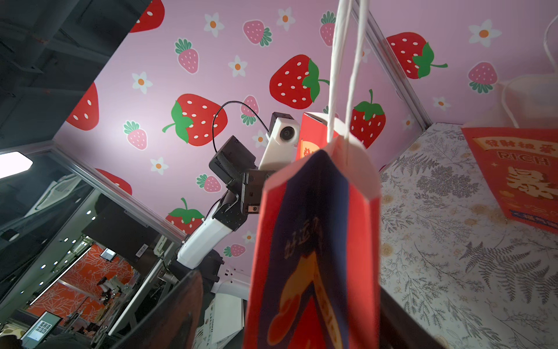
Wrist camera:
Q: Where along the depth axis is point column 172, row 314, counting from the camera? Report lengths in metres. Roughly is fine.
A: Estimated at 0.07 metres.
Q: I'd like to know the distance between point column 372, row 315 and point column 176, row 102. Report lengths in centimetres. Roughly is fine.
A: Roughly 76 centimetres.
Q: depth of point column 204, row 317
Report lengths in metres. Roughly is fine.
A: 1.07 metres, roughly.
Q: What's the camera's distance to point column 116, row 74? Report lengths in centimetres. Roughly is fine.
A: Maybe 62 centimetres.
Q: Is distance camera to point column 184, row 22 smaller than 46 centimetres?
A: nope
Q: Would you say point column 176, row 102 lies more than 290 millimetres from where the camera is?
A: yep
